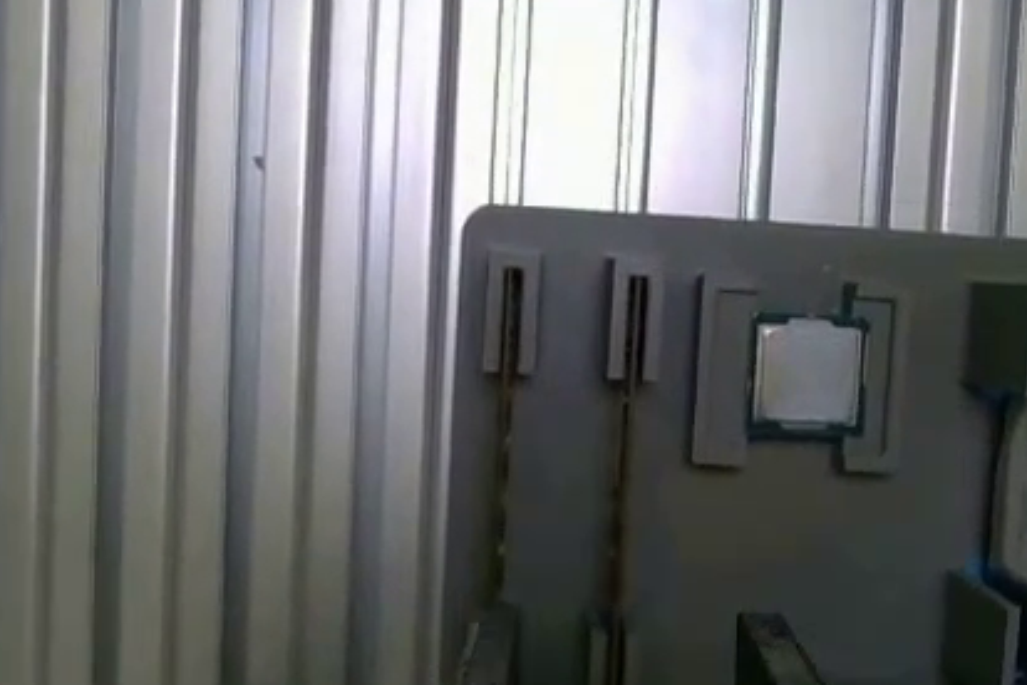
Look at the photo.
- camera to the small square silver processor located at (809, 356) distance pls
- 11.6 in
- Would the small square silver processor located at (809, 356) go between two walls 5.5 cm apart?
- Yes
